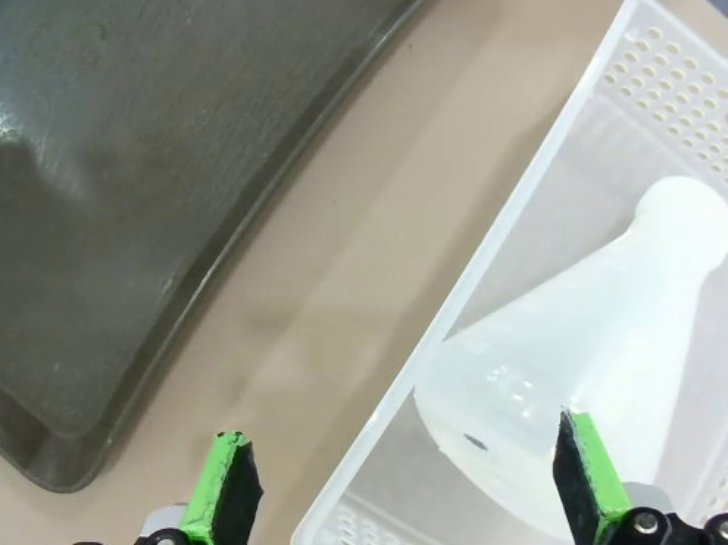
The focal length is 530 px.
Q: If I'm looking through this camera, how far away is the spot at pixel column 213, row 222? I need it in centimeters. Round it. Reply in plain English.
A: From the viewpoint of this photo, the spot at pixel column 213, row 222 is 25 centimeters away.
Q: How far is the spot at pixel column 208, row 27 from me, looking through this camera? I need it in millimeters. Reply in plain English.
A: The camera is separated from the spot at pixel column 208, row 27 by 261 millimeters.
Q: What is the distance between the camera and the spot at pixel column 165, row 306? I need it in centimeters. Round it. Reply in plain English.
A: The range from the camera to the spot at pixel column 165, row 306 is 24 centimeters.
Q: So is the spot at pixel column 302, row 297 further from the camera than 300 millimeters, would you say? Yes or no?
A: No
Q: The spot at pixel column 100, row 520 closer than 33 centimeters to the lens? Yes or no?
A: Yes
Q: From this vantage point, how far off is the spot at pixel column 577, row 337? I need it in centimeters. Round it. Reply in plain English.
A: The distance from the camera to the spot at pixel column 577, row 337 is 18 centimeters.
